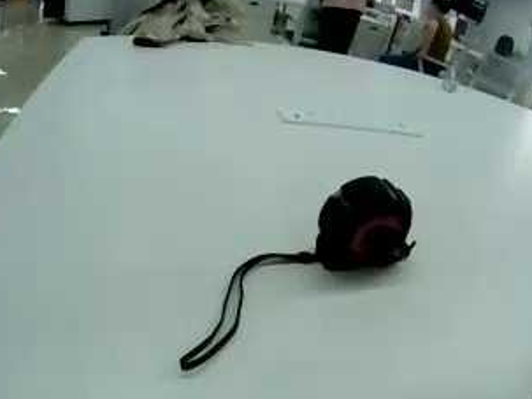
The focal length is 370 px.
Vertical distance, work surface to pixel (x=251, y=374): 0 cm.
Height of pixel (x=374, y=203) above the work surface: 8 cm.
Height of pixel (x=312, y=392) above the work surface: 0 cm.
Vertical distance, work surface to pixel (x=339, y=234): 4 cm.
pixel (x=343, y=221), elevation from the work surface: 6 cm.
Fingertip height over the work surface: 13 cm.
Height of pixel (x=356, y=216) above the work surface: 7 cm.
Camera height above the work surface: 24 cm.
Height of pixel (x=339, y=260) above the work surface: 2 cm.
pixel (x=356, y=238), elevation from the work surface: 5 cm.
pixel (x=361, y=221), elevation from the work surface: 6 cm.
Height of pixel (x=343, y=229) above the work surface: 5 cm.
